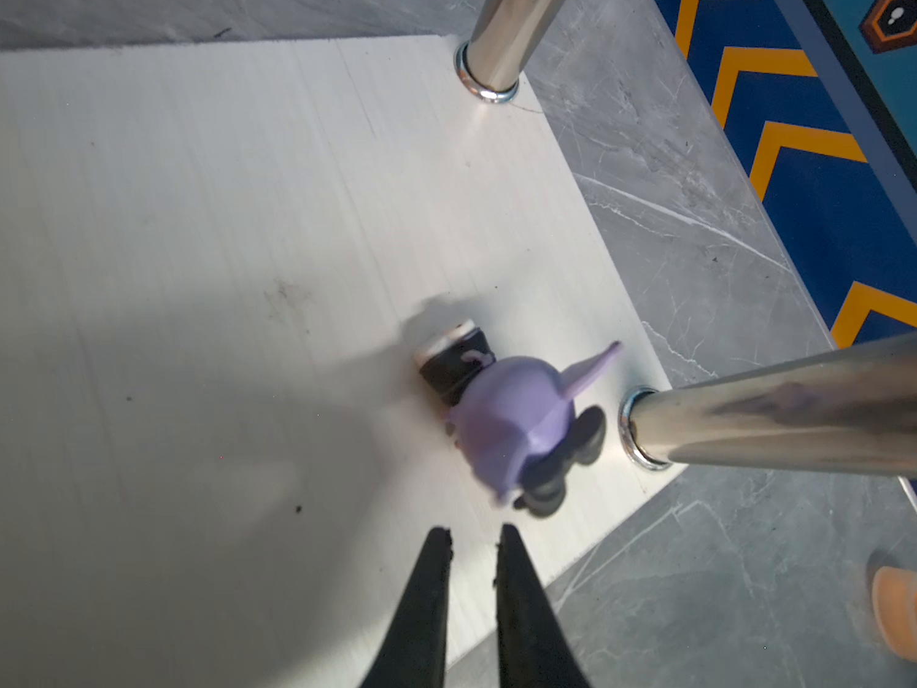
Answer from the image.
Question: How should the gripper move laterally to back off from the chrome leg at (857, 417): to the right or to the left?
Answer: left

Question: Which side of the image would the black-purple figurine at (513, 425) move toward on its way to the chrome leg at (857, 417), the left or the right?
Answer: right

Question: Is it true that advancing the gripper 5 cm would make its fingertips undershoot the black-purple figurine at (513, 425)? Answer yes or no.
Answer: No.

Question: Looking at the photo, should the gripper move up or down to decrease its distance from the chrome leg at (857, 417)?
Answer: up

